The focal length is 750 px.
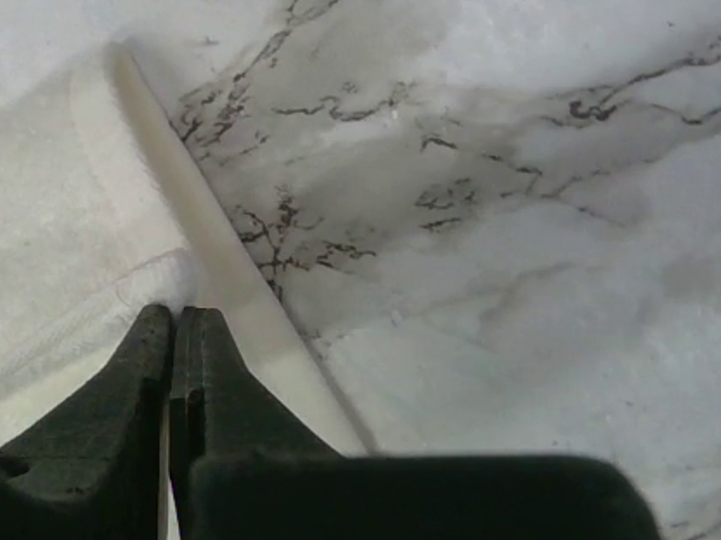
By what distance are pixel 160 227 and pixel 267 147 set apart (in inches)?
1.39

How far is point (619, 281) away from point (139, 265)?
0.117m

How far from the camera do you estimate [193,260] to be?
193 mm

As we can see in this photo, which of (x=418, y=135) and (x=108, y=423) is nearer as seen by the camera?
(x=108, y=423)

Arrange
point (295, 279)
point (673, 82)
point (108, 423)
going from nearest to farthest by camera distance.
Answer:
point (108, 423)
point (673, 82)
point (295, 279)

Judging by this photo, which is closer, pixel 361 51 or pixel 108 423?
pixel 108 423

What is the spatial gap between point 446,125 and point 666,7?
5.1 cm

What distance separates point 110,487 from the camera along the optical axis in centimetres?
6.3

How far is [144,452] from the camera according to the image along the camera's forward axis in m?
0.077

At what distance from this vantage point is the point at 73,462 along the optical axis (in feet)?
0.234

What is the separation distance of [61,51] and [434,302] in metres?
0.120

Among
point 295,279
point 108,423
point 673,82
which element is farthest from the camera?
point 295,279

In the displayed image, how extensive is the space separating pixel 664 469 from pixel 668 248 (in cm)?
5.2

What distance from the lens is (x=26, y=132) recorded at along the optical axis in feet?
0.648

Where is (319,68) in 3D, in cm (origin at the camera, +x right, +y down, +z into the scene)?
(-1.0, -5.0, 18.5)

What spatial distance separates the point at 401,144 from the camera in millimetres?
186

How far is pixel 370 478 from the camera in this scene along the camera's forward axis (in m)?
0.035

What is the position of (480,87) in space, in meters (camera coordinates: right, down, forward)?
(0.027, -0.043, 0.181)

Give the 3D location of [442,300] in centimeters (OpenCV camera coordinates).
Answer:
(1.9, 0.7, 19.2)

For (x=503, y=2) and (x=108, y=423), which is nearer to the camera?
(x=108, y=423)

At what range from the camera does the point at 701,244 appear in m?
0.182

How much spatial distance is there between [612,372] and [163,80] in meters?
0.132

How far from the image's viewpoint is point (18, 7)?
19.2cm
